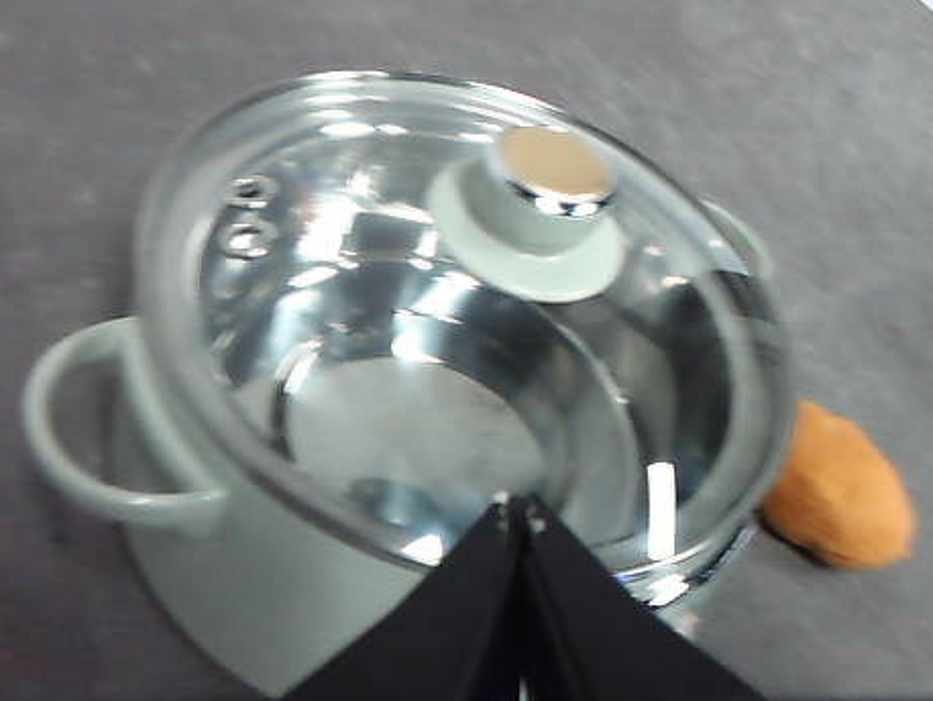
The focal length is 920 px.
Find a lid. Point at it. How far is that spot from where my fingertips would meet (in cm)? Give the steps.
Where the fingertips would meet: pixel (517, 526), depth ≈ 13.3 cm
Lid: pixel (428, 298), depth ≈ 42.3 cm
Forward = object depth − fingertip depth = 42.3 − 13.3 = 29.0 cm
Right of the fingertips ≈ -4.1 cm
Down from the fingertips ≈ -4.6 cm
Distance = √(forward² + right² + down²) = √(29.0² + (-4.1)² + (-4.6)²) = 29.6 cm
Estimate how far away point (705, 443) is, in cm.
35.1
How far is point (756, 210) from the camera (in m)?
0.677
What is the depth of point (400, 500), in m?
0.394
